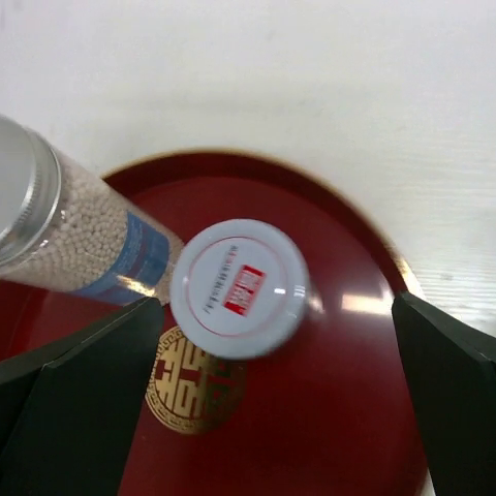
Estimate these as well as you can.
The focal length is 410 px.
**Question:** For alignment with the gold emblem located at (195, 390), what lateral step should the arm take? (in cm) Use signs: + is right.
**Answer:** -5.6

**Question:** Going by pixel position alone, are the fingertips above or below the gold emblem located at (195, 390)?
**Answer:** above

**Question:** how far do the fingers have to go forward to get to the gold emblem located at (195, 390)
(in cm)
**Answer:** 1.9

